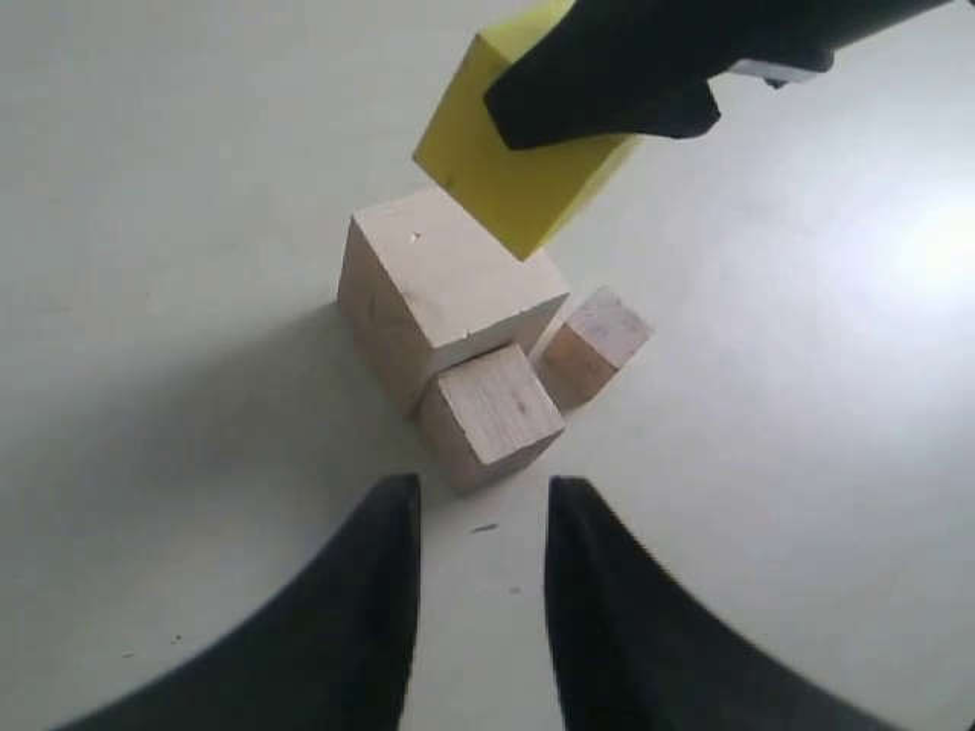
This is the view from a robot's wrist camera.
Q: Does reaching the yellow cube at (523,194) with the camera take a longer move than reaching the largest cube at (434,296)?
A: No
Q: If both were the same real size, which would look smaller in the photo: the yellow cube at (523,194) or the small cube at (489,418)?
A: The small cube
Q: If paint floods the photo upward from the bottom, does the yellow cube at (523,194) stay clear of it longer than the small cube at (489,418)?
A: Yes
